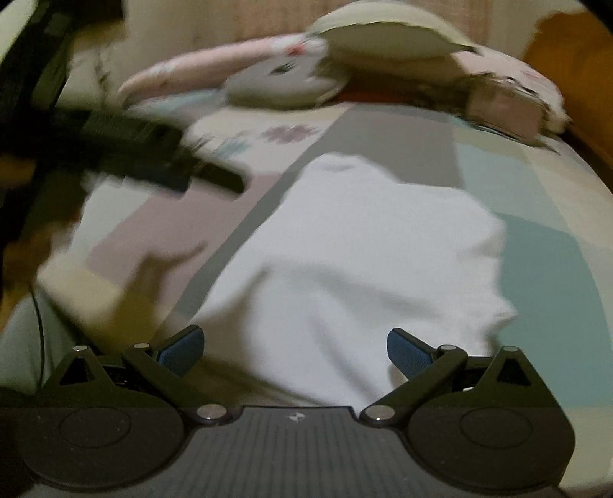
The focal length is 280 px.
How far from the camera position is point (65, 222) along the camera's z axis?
5.08 inches

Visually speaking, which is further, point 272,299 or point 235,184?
point 272,299

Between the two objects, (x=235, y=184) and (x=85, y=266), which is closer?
(x=235, y=184)

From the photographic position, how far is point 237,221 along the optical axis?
302 mm

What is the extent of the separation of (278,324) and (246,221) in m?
0.142

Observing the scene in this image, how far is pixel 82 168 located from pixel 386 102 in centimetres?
73.4

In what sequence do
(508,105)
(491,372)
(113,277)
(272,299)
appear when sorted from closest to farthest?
1. (491,372)
2. (272,299)
3. (113,277)
4. (508,105)

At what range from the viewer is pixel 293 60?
2.266 ft

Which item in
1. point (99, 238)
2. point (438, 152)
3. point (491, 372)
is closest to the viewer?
point (491, 372)

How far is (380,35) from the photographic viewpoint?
0.508 meters

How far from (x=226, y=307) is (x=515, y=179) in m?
0.462

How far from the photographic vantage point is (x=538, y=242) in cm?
24.2

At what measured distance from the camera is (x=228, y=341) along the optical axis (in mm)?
192

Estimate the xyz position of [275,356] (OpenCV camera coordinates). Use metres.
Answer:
(-0.014, 0.061, 0.181)

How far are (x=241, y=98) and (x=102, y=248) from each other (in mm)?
543

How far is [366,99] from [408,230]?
587 millimetres

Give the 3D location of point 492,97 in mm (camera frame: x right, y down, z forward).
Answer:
(478, -408, 488)

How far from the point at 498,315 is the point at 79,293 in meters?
0.393

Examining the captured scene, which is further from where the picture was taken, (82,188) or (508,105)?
(508,105)

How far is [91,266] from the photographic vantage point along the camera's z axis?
27.5cm

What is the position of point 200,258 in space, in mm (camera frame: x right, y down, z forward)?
(-93, -5, 266)

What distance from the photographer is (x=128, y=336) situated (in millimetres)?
208

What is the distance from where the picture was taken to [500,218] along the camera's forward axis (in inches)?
10.92
